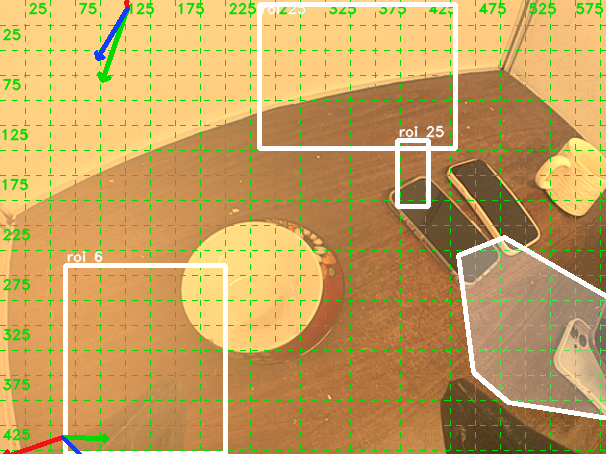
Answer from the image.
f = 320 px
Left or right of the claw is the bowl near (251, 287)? left
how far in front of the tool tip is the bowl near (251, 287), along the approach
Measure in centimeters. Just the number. 18.7
